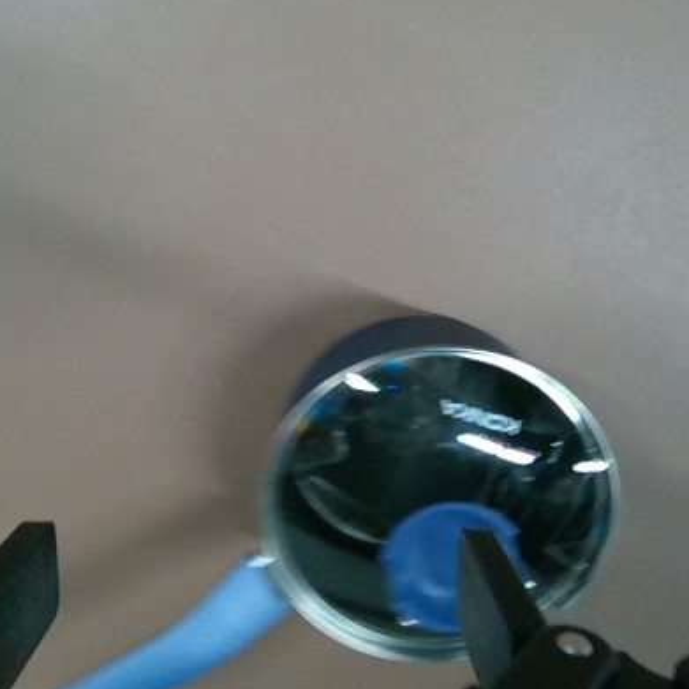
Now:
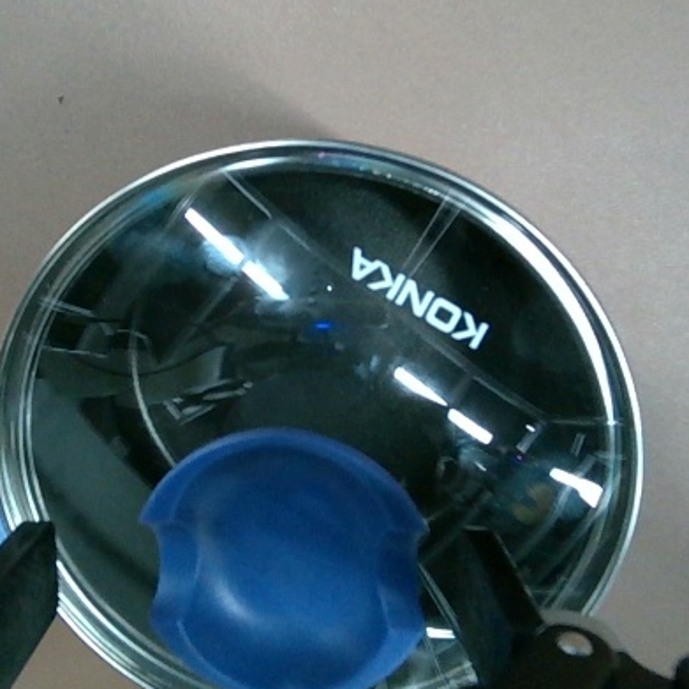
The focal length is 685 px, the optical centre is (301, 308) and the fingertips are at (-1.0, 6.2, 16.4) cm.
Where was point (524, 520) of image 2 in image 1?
[559, 504]
